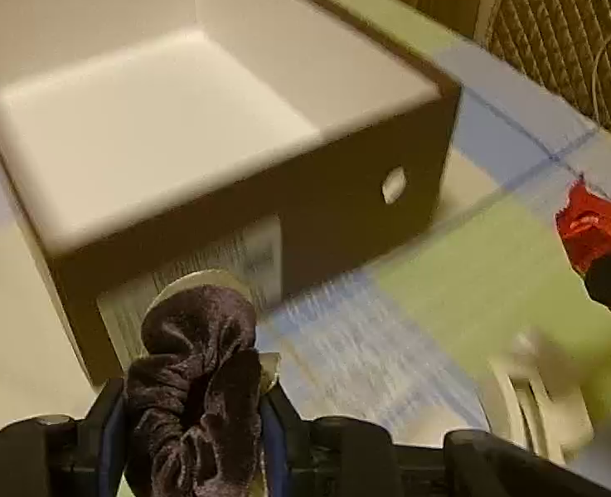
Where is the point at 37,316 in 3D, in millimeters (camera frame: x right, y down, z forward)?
(-160, 42, 345)

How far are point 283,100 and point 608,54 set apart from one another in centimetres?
63.1

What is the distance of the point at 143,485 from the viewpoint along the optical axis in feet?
0.417

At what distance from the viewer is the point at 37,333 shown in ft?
1.105

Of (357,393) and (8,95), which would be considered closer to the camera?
(357,393)

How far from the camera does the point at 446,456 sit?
9.6cm

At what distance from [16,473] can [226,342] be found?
69 millimetres

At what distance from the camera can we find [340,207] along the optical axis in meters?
0.332

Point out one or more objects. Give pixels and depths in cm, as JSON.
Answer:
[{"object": "dark purple velvet scrunchie", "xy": [199, 405], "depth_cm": 13.5}, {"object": "red packet", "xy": [593, 231], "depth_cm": 21.2}, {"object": "open brown box", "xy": [249, 214], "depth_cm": 28.8}]

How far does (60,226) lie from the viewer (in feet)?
1.288

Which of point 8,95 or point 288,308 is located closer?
point 288,308

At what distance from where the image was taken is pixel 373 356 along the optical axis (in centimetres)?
34.9

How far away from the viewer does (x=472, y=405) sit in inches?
12.96

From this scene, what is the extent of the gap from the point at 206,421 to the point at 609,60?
939mm

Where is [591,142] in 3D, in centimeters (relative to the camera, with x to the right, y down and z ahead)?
(26.0, -9.2, 50.8)

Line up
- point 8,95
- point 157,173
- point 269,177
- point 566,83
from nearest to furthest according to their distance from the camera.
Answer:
point 269,177 < point 157,173 < point 8,95 < point 566,83

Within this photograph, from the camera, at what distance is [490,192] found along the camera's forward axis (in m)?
0.450

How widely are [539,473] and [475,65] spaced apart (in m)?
0.551
